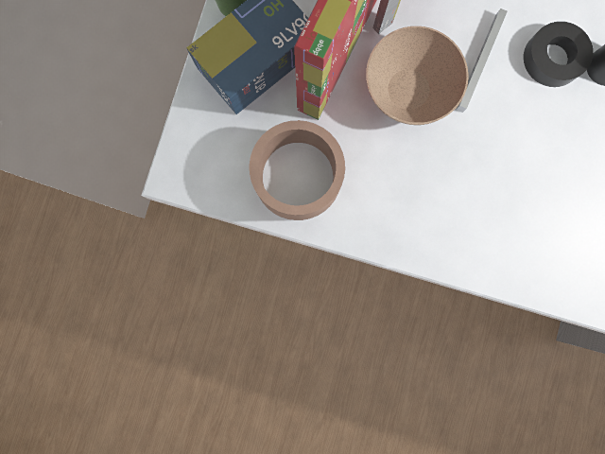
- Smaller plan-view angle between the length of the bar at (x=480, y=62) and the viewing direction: 26 deg
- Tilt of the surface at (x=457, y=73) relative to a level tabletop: 62 deg
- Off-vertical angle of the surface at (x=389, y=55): 39 deg
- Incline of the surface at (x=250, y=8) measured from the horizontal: 0 deg
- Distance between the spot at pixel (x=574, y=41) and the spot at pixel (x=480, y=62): 10.0 cm
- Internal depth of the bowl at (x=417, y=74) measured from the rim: 3.9 cm
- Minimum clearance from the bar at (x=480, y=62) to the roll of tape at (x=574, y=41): 3.5 cm
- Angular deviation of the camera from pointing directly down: 6 deg
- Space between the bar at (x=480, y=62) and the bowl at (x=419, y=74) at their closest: 1.5 cm
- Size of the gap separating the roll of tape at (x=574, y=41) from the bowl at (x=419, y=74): 8.2 cm
